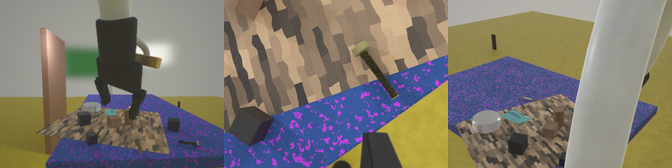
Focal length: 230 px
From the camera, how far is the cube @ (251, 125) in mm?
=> 202
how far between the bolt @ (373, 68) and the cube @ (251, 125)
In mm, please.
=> 118
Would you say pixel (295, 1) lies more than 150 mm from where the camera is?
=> Yep.
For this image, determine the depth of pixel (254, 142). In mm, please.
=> 208
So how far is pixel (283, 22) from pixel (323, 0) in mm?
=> 44
